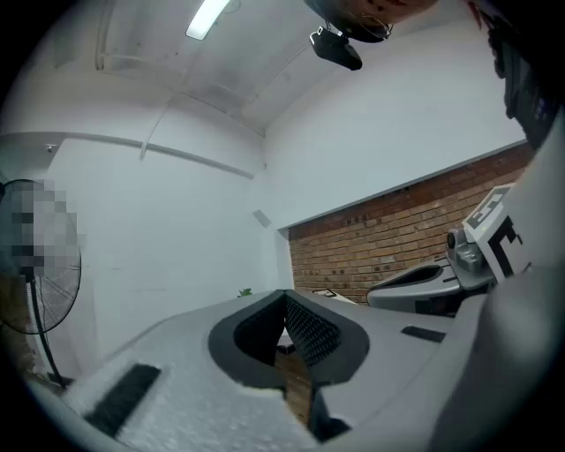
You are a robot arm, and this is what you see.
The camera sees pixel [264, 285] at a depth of 138.0 centimeters.
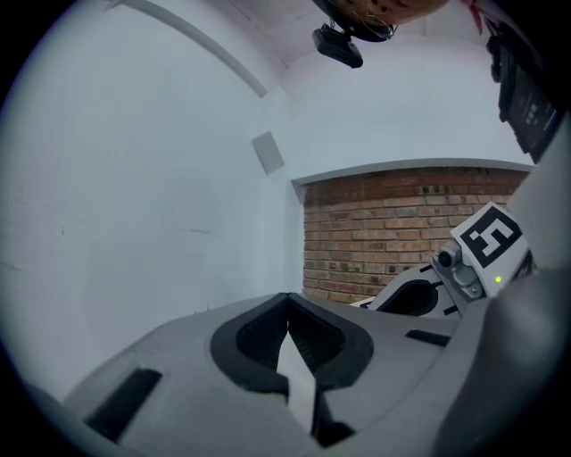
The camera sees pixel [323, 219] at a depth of 82.0 centimeters.
